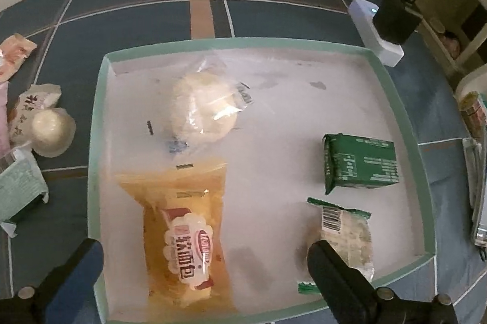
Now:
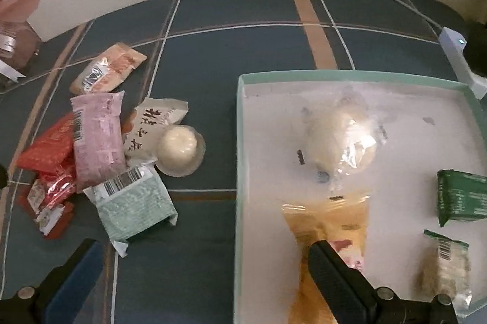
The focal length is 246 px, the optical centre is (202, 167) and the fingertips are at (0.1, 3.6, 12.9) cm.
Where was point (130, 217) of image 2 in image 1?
[9, 198]
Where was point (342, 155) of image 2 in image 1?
[185, 121]
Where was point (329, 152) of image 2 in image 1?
[172, 120]
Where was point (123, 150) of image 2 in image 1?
[8, 136]
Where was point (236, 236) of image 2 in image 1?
[89, 209]
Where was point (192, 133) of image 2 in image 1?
[57, 114]
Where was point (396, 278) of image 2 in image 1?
[270, 250]
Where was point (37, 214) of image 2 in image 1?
out of view
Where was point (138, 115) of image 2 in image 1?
[20, 102]
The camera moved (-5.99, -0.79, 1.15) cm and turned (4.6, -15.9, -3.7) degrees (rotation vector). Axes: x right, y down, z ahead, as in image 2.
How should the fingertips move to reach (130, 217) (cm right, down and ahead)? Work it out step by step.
In image 1: (9, 198)
Lens distortion: too large to triangulate
Depth ~ 18.8 cm
Right of the camera ~ -5.8 cm
Down from the camera ~ 4.0 cm
From the fingertips = (right, down, depth) - fingertips = (-5.8, 4.0, 18.8) - (0.1, 3.6, 12.9) = (-5.9, 0.4, 5.9) cm
Between the fingers? no
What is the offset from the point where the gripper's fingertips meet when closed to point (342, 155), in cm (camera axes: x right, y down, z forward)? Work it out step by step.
In image 1: (185, 121)
Lens distortion: too large to triangulate
Depth ~ 14.9 cm
Right of the camera ~ 9.5 cm
Down from the camera ~ -0.9 cm
From the fingertips = (right, down, depth) - fingertips = (9.5, -0.9, 14.9) - (0.1, 3.6, 12.9) = (9.4, -4.5, 2.0) cm
Between the fingers? no
